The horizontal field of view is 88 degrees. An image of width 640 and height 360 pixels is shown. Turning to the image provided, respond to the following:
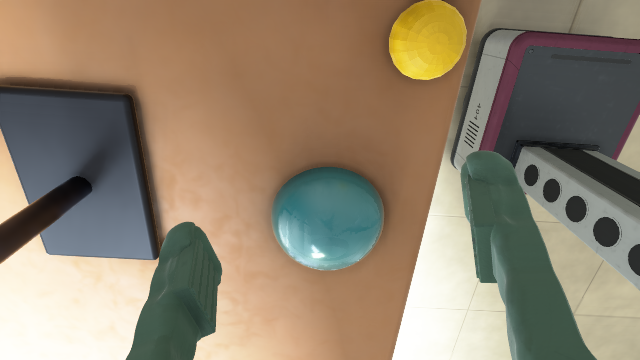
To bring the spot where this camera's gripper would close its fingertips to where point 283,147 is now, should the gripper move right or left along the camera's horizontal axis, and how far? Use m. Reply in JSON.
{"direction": "left", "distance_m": 0.039}

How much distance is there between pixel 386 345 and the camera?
0.442 metres

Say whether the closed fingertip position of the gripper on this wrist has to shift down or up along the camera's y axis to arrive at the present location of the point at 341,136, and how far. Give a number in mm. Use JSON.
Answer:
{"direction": "up", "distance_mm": 56}

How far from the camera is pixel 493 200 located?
0.320 ft

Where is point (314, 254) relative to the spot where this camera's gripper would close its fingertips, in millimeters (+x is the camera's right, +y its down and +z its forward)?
(-10, 55, 182)

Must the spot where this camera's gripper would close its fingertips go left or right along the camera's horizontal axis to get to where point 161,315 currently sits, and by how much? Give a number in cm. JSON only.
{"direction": "left", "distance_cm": 5.0}

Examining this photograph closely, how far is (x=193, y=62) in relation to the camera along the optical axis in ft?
0.932

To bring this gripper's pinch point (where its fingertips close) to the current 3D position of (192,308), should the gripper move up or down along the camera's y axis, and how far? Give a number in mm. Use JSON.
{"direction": "down", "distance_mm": 25}

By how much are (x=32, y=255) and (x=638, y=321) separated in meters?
2.192

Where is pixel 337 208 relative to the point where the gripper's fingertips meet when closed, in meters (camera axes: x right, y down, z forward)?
(0.012, 0.011, 0.170)

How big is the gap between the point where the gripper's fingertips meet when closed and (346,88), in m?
0.187

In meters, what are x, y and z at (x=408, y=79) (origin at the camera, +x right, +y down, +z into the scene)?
(0.077, -0.088, 0.291)

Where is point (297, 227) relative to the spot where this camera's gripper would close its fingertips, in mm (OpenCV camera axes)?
(-26, 29, 178)

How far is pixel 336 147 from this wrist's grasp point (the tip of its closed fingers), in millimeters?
190

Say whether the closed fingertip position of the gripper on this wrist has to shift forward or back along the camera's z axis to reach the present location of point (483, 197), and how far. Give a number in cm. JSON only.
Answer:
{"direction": "back", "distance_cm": 3.5}

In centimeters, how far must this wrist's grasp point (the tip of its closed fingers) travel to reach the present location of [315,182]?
18.0

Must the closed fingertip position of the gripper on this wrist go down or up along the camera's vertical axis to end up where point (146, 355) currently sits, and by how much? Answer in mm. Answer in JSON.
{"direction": "down", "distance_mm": 28}

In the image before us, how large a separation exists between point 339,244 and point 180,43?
0.221m

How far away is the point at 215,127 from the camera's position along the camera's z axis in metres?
0.310

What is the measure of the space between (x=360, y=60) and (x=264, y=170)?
13.6cm
